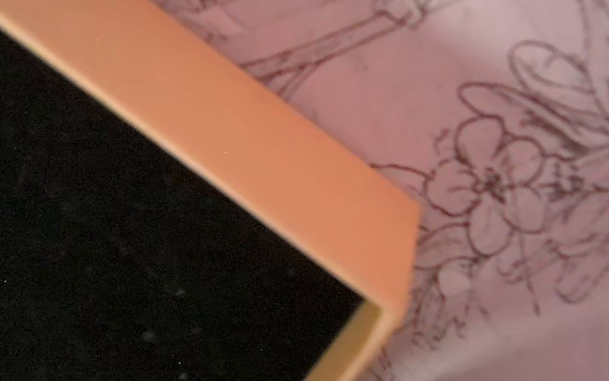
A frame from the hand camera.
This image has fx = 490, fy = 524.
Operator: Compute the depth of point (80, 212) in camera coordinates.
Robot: Around 8.0 cm.
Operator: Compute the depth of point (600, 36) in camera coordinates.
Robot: Around 6.7 cm.
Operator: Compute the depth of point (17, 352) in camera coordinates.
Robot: Around 9.6 cm.
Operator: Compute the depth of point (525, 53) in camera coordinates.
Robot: Around 7.1 cm.
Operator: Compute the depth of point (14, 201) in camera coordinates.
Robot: Around 8.3 cm.
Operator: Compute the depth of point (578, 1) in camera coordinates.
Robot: Around 6.6 cm.
